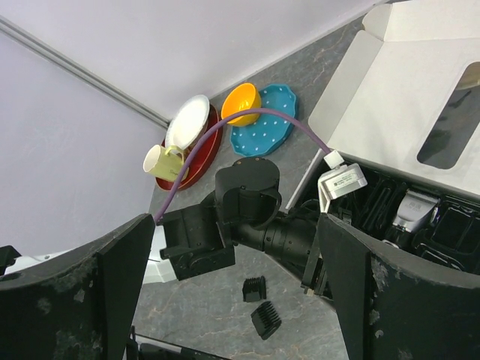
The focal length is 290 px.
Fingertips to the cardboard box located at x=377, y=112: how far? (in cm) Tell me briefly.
39 cm from the fingertips.
